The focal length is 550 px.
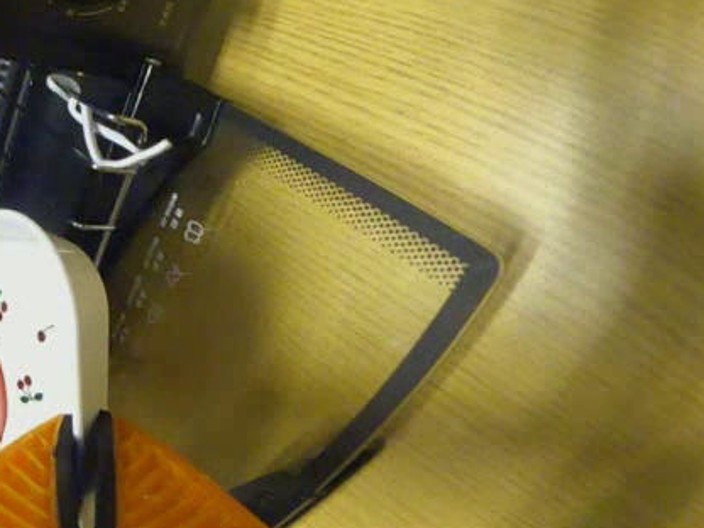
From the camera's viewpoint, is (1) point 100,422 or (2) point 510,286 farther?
(2) point 510,286

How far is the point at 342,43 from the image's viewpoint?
183 millimetres

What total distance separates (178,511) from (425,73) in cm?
16.2

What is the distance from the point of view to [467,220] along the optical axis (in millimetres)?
181

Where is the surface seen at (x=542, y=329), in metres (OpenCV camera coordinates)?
(0.068, 0.026, 0.177)

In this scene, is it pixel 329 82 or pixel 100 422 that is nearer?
pixel 100 422

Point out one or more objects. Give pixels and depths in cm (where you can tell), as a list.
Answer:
- wooden table (525,2): 15.9 cm
- white cord (104,129)
- white square plate (36,305)

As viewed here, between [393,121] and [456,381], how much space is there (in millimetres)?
104

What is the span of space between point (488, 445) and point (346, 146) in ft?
0.443

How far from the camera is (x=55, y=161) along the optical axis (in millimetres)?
172

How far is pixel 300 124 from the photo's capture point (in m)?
0.195

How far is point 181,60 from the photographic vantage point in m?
0.184

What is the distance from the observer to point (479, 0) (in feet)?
0.539

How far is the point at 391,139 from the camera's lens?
18.5 centimetres

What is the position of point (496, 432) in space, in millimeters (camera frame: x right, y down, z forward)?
(60, 69, 186)

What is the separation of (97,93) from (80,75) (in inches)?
0.42

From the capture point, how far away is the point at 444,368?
191 millimetres
